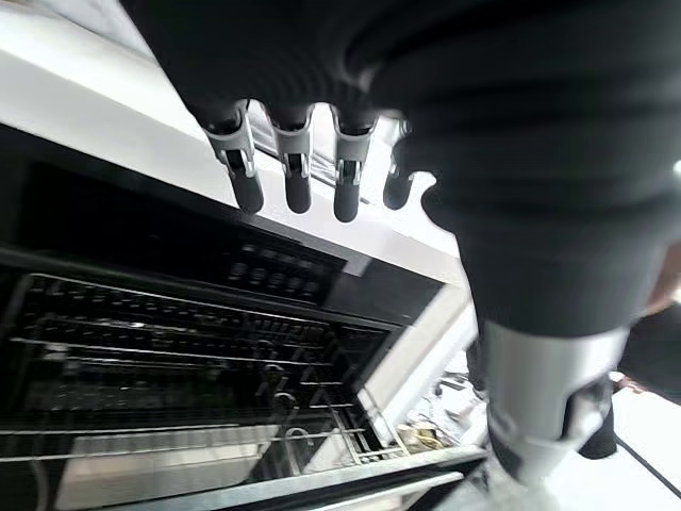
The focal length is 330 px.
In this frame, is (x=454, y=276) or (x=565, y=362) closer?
(x=565, y=362)

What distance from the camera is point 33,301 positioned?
1.097 feet

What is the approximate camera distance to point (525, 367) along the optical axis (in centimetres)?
7.6

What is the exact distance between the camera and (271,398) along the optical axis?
54.9 cm

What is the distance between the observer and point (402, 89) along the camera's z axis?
2.32 inches

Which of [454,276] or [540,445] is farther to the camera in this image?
[454,276]

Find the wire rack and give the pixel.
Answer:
(159, 362)

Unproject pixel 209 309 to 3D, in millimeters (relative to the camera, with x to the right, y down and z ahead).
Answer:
(-171, 42, 421)

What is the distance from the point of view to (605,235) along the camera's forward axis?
52mm

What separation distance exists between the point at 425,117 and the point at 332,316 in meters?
0.460

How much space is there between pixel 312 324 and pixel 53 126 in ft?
1.189

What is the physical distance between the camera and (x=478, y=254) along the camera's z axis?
68 mm

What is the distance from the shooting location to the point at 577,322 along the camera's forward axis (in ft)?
0.209

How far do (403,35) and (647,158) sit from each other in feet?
0.130

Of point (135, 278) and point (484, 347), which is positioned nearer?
point (484, 347)

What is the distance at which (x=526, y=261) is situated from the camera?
0.061 meters

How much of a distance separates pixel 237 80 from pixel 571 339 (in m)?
0.089

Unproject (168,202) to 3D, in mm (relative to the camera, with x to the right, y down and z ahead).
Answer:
(-164, -68, 312)
